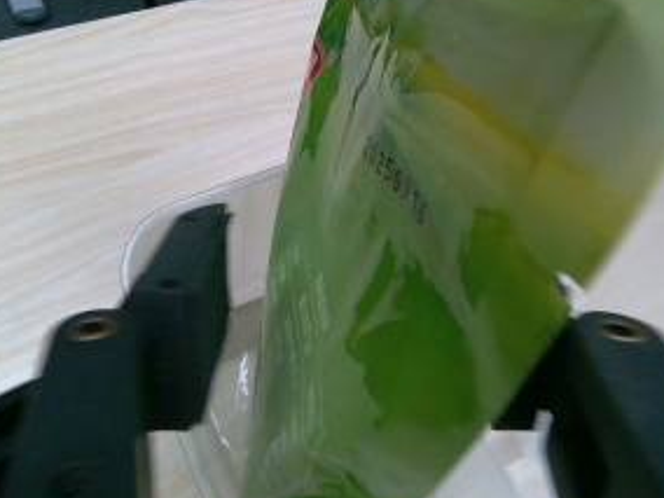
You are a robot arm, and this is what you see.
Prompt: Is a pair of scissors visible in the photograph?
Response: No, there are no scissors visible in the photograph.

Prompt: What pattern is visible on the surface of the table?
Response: The table has a pale wood-grain pattern.

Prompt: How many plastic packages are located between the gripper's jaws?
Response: There is one plastic package between the gripper's jaws.

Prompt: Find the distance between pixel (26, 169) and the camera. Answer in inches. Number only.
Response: 10.3

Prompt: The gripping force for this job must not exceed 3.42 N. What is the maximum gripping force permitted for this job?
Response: The maximum permitted gripping force is 3.42 N.

